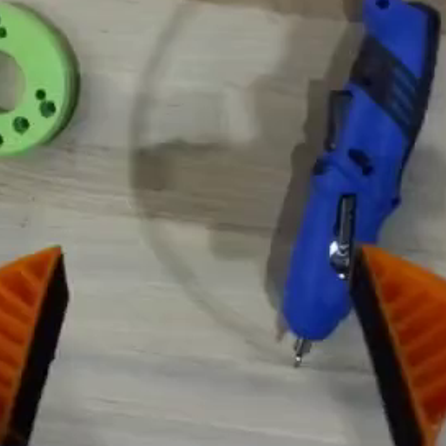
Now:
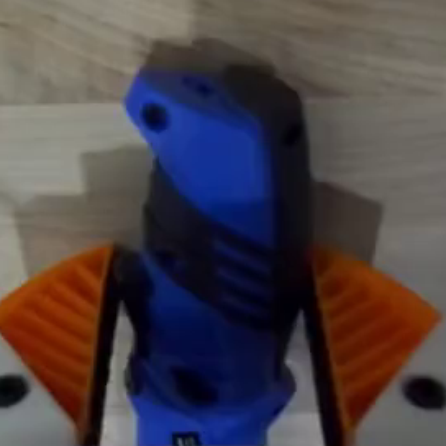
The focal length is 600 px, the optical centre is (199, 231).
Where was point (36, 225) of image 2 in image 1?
[272, 85]
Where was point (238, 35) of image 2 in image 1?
out of view
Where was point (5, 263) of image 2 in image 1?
[247, 107]
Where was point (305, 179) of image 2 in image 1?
[435, 42]
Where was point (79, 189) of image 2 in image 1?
[302, 66]
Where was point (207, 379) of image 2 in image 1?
[372, 144]
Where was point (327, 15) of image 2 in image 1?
out of view
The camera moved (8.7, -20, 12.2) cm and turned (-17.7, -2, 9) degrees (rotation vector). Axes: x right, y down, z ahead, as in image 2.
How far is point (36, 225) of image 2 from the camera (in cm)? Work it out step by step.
Match in image 1: (272, 85)
Lens distortion: small
With the camera's turn undone = (272, 85) rotated by (17.7, 2, -9) degrees = (262, -149)
Disparity in y = -149 - 225 = -374 px
Pixels from centre = -149 - 231 = -380 px
Depth = (focal length · move down - pixels from centre · move ahead) / disparity = (600 · (-20) - (-380) · 12.2) / (-374) = (-12000 - (-4636)) / (-374) = -7364 / (-374) = 19.7 cm
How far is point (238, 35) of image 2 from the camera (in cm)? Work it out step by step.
Match in image 1: out of view, so can't triangulate
Estimated depth ≈ 16.1 cm
